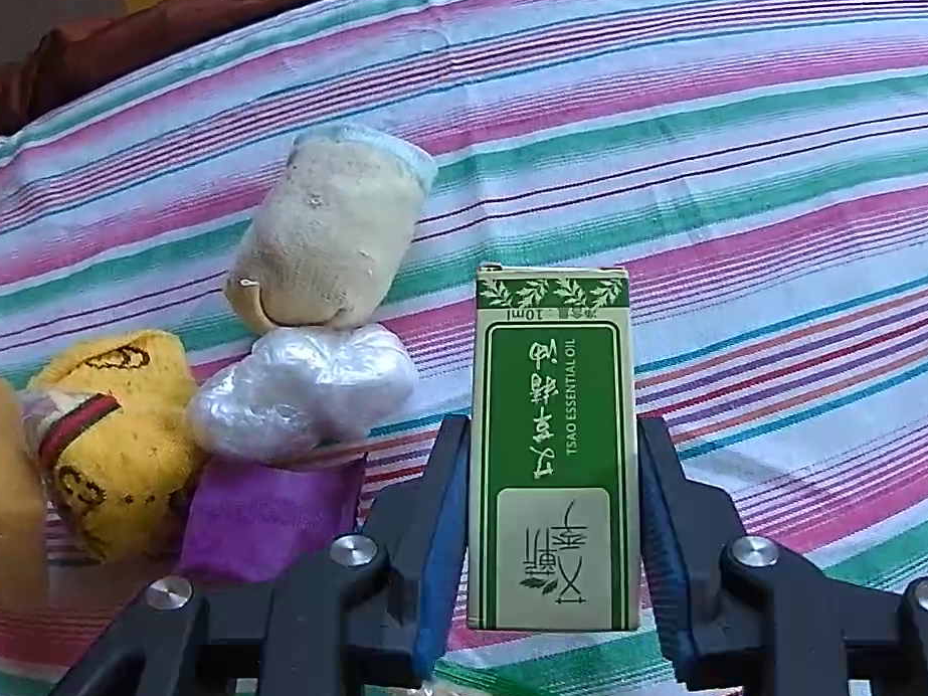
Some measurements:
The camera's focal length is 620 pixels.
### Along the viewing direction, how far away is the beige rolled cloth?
The depth is 18.0 centimetres.

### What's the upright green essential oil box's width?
2.9 centimetres

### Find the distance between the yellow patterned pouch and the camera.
The camera is 14.0 centimetres from the yellow patterned pouch.

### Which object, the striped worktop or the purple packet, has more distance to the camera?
The striped worktop is the more distant one.

